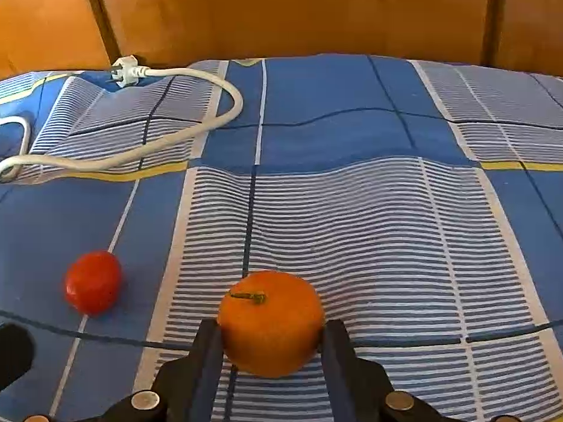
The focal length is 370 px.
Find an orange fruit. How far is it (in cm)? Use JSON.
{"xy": [270, 320], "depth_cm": 11.4}
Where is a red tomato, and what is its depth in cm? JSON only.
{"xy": [93, 279], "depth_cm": 15.1}
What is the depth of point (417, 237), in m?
0.164
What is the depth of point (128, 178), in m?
0.216
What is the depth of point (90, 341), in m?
0.149
